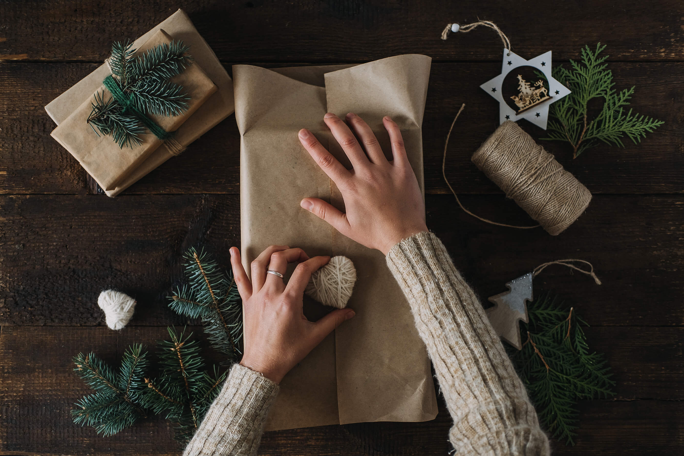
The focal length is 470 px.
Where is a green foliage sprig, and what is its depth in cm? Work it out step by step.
Position in the image: (174, 362)
Edges: (100, 433), (236, 289)
Span in the image = √((236 - 100)² + (433 - 289)²) = 198 px
Actual span ≈ 23.5 cm
Depth = focal length · actual span / span in the image = 470 · 23.5 / 198 = 55.8 cm
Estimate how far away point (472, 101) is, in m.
0.61
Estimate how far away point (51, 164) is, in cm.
59.6
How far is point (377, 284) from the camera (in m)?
0.54
